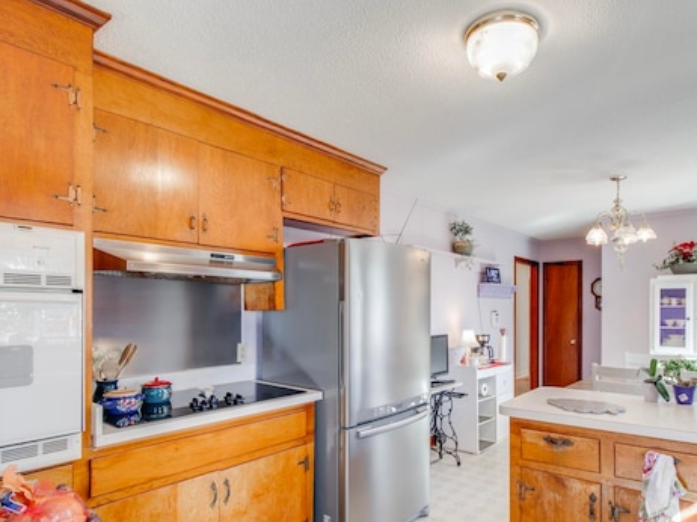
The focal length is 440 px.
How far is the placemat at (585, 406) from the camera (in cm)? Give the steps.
Edge pixels: (547, 403), (624, 409)
Real span across the line of sight ≈ 36.1 cm
Span in pixels = √((624 − 547)² + (409 − 403)²) = 77 px
Distance = focal length × real span ÷ span in pixels = 440 × 36.1 ÷ 77 = 206.3 cm
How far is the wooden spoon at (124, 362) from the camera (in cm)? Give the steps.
Edge pixels: (136, 345), (114, 377)
Real span across the line of sight ≈ 18.3 cm
Span in pixels = √((136 − 114)² + (377 − 345)²) = 39 px
Distance = focal length × real span ÷ span in pixels = 440 × 18.3 ÷ 39 = 206.5 cm
